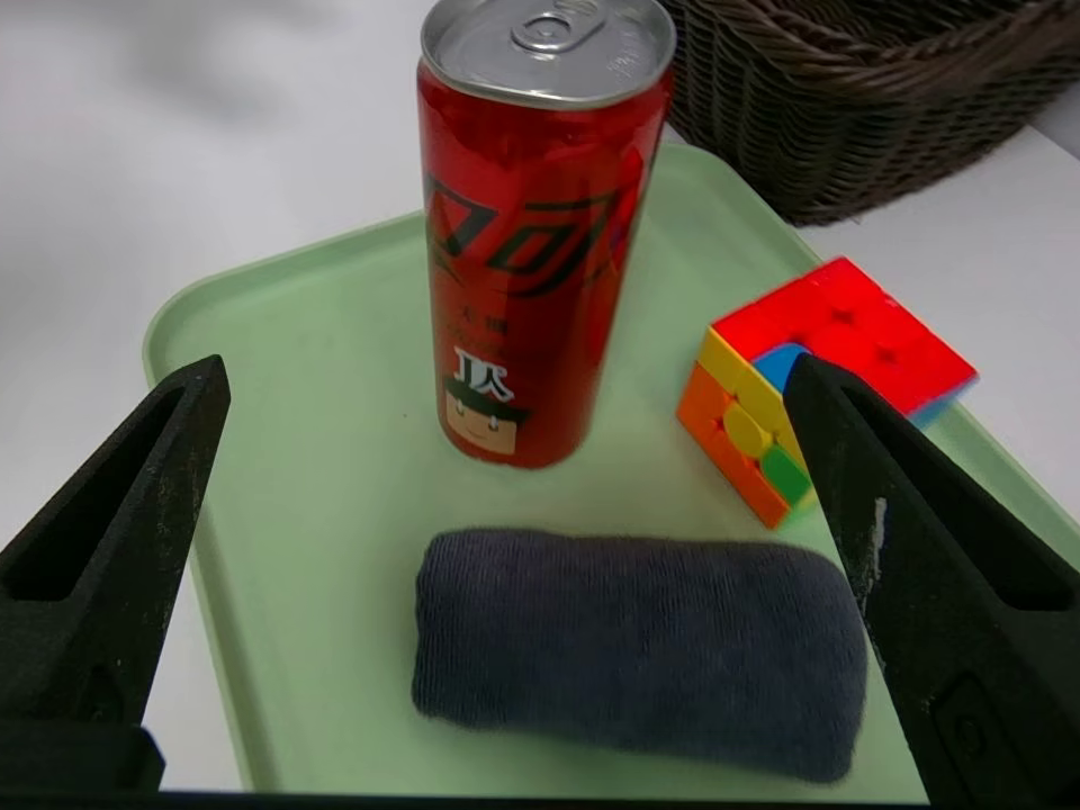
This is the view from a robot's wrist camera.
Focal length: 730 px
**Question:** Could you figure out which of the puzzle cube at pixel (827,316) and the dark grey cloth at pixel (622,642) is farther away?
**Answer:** the puzzle cube

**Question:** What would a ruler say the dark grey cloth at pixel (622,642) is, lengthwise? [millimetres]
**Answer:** 115 mm

